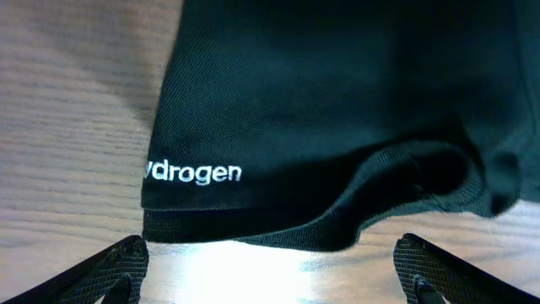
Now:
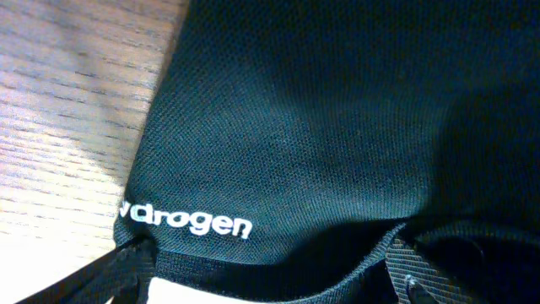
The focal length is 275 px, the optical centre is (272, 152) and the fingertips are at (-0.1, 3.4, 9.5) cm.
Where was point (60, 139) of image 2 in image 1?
[101, 124]
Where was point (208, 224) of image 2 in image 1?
[209, 175]
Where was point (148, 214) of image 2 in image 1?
[164, 170]
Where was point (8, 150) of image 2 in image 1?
[65, 138]
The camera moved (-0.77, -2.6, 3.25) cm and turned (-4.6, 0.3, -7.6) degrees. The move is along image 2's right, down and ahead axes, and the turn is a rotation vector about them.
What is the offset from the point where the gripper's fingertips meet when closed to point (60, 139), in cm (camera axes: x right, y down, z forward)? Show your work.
Match in image 1: (101, 124)
Lens distortion: small
Without the rotation = (101, 124) rotated by (4.6, -0.3, 7.6) degrees = (103, 78)
Shift in y = 78 - 139 = -61 px
Pixels from centre = 78 - 152 = -74 px
Depth = (focal length * move down - pixels from centre * move ahead) / shift = (275 * (-2.6) - (-74) * 3.25) / (-61) = (-715 - (-240.5)) / (-61) = -474.5 / (-61) = 7.8 cm
Right of the camera = (x - centre x) * depth / focal length = (60 - 272) * 7.8 / 275 = -6.0 cm
Down from the camera = (y - centre y) * depth / focal length = (139 - 152) * 7.8 / 275 = -0.4 cm
From the fingertips = (right, down, depth) - fingertips = (-6.0, -0.4, 7.8) - (-0.1, 3.4, 9.5) = (-5.9, -3.8, -1.7) cm
Would closing now pinch that exact spot? no
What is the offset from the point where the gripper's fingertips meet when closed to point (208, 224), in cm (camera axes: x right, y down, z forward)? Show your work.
Match in image 1: (209, 175)
Lens distortion: small
Without the rotation = (209, 175) rotated by (4.6, -0.3, 7.6) degrees = (207, 144)
Shift in y = 144 - 224 = -80 px
Pixels from centre = 144 - 152 = -8 px
Depth = (focal length * move down - pixels from centre * move ahead) / shift = (275 * (-2.6) - (-8) * 3.25) / (-80) = (-715 - (-26)) / (-80) = -689 / (-80) = 8.6 cm
Right of the camera = (x - centre x) * depth / focal length = (208 - 272) * 8.6 / 275 = -2.0 cm
Down from the camera = (y - centre y) * depth / focal length = (224 - 152) * 8.6 / 275 = 2.3 cm
From the fingertips = (right, down, depth) - fingertips = (-2.0, 2.3, 8.6) - (-0.1, 3.4, 9.5) = (-1.9, -1.1, -0.9) cm
Would closing now pinch that exact spot? maybe
